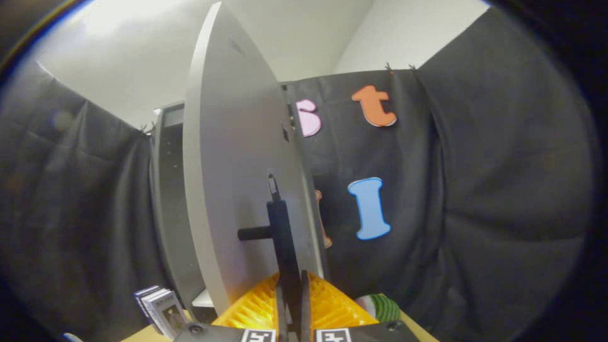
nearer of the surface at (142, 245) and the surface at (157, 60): the surface at (142, 245)
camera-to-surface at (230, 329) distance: 5.7 cm
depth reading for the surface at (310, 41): 191.5 cm
